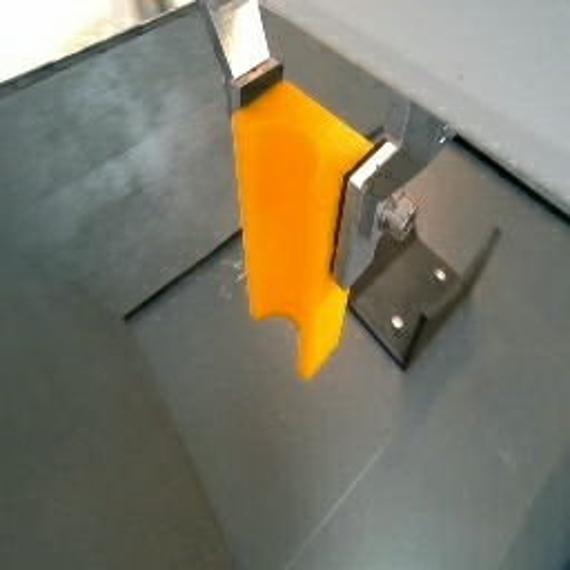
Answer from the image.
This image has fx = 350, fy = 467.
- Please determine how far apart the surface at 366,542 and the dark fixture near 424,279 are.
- About 22.1 cm.
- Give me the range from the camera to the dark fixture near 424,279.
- 39.8 cm.
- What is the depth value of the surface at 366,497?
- About 30.0 cm from the camera.
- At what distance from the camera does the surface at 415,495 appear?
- 29.9 cm or so.
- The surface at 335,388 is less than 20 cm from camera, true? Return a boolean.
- False
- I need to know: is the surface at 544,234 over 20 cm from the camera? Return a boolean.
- True
